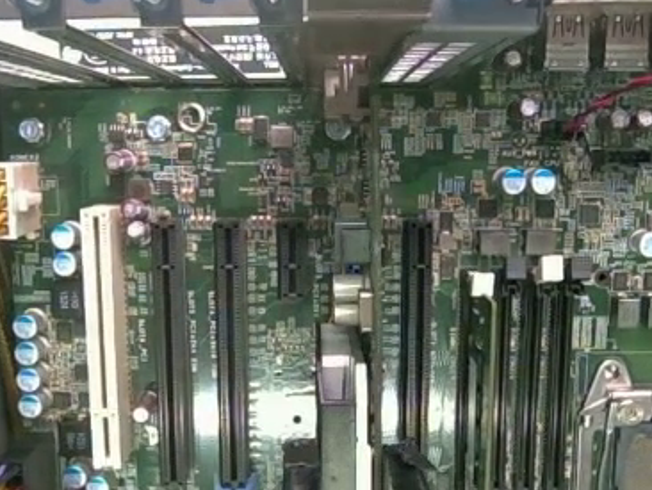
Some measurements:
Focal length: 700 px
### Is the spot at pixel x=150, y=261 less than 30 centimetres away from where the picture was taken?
Yes.

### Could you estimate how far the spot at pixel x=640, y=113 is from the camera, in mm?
Looks like 216 millimetres.

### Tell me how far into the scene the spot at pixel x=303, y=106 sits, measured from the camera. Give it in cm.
22.8 centimetres or so.

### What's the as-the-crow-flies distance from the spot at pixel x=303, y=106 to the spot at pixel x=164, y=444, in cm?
That's roughly 12.4 centimetres.

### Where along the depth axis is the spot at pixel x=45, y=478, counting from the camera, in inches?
That's 9.1 inches.

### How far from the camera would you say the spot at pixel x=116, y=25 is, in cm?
12.3 centimetres, roughly.

